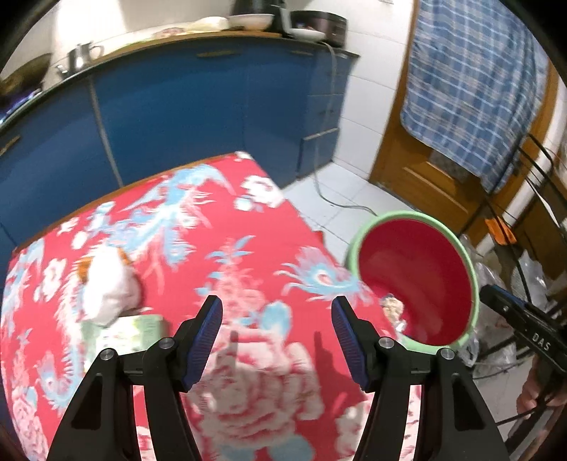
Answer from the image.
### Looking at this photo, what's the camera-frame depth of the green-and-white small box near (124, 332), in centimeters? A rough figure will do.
14 cm from the camera.

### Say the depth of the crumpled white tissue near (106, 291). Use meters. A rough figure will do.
The camera is 0.14 m from the crumpled white tissue near (106, 291).

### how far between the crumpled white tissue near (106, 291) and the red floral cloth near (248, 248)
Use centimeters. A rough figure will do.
It's about 15 cm.

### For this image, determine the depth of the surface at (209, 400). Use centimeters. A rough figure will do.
Around 14 cm.

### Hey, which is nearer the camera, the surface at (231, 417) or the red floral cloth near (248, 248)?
Pretty sure it's the surface at (231, 417).

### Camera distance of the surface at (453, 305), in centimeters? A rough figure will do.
Approximately 29 cm.

